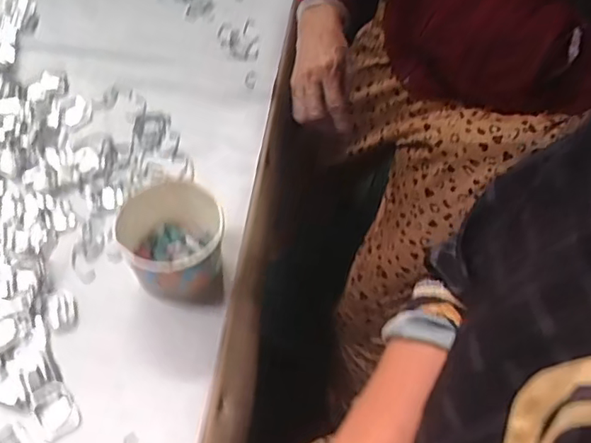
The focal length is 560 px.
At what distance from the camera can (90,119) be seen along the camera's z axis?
0.623 meters

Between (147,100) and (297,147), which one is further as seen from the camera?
(297,147)

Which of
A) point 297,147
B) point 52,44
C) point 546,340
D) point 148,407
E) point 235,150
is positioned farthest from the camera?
point 297,147

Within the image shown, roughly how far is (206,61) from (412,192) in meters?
0.331

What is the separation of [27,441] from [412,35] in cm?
77.7

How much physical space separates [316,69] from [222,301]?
0.902 ft

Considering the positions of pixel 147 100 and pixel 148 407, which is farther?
pixel 147 100

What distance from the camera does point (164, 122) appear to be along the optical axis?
2.071 ft

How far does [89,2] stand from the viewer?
29.12 inches

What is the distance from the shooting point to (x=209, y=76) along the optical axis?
0.690 metres

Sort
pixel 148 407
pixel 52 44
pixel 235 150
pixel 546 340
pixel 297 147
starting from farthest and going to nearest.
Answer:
pixel 297 147, pixel 52 44, pixel 235 150, pixel 148 407, pixel 546 340

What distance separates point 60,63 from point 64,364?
0.397 meters

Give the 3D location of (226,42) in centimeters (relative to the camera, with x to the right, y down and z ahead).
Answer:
(-8.9, -22.8, 71.1)

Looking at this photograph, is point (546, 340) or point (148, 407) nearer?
point (546, 340)

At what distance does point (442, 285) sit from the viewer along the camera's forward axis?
392 mm

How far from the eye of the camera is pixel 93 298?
1.624 feet

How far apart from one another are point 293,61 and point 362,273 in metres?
0.332

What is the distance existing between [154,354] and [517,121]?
540 millimetres

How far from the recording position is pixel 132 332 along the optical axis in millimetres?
477

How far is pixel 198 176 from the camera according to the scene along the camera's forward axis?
603mm

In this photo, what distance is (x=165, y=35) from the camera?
732 mm

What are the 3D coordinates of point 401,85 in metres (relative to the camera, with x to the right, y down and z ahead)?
(0.154, -0.199, 0.830)

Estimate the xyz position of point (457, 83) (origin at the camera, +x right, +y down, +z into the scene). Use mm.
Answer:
(208, -177, 737)
